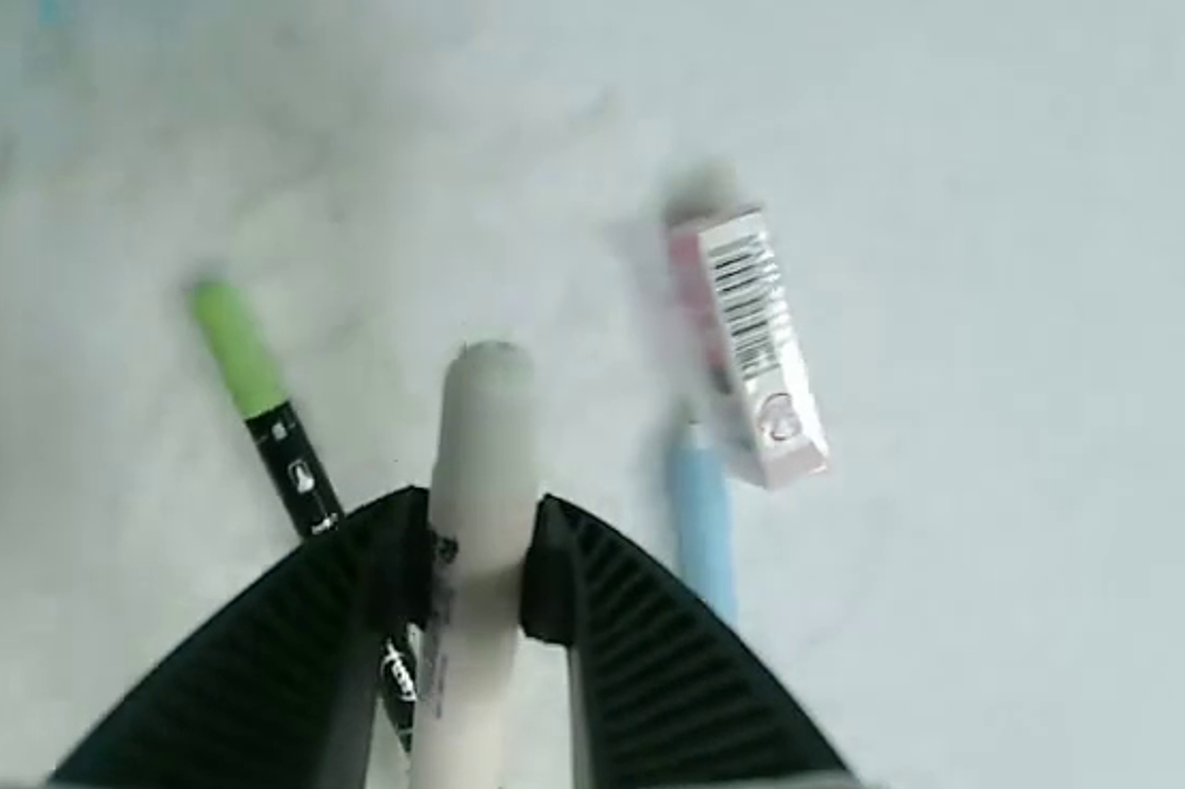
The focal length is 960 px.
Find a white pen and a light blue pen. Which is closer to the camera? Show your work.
White pen: pixel (482, 447), depth ≈ 12.4 cm
Light blue pen: pixel (704, 524), depth ≈ 20.8 cm
Comparison: 12.4 < 20.8
Closer to the camera: white pen
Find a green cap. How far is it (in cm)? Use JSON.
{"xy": [255, 394], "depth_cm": 18.6}
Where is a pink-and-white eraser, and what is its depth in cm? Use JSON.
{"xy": [753, 338], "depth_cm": 20.0}
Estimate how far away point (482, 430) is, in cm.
12.3
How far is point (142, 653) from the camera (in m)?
0.19
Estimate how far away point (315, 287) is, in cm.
19.0
